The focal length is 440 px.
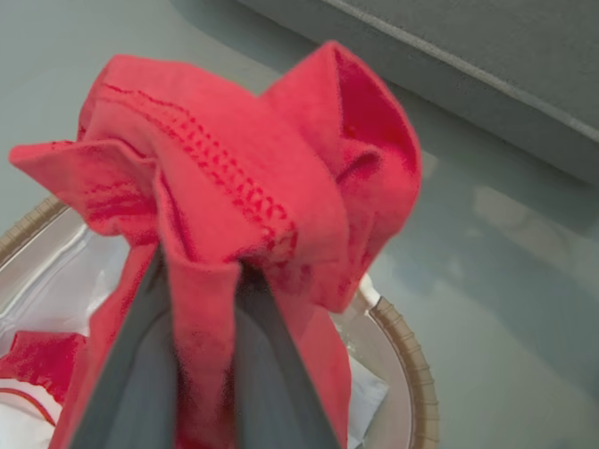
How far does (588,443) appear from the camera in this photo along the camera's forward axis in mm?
407

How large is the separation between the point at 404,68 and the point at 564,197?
22.0cm

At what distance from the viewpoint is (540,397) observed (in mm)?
410

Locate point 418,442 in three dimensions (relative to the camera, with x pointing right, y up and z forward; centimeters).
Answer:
(5.4, -10.2, 22.4)

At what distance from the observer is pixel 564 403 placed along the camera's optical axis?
1.355ft

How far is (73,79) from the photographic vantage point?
0.398 metres

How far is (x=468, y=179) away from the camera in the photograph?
0.469 metres

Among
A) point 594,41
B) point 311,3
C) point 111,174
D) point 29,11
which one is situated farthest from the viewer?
point 29,11

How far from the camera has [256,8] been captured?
1.354 feet

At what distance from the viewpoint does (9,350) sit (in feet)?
0.748

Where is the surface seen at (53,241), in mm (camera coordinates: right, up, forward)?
(-139, -10, 226)

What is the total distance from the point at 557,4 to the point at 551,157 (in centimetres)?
15.6

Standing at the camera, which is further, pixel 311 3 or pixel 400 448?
pixel 311 3

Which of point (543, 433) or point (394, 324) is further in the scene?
point (543, 433)

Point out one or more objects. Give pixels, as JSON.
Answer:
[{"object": "bunched red garment", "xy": [237, 156]}]

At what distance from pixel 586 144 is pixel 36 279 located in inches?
15.89

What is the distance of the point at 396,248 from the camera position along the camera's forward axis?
0.424 meters

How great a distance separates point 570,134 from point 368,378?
0.828 ft
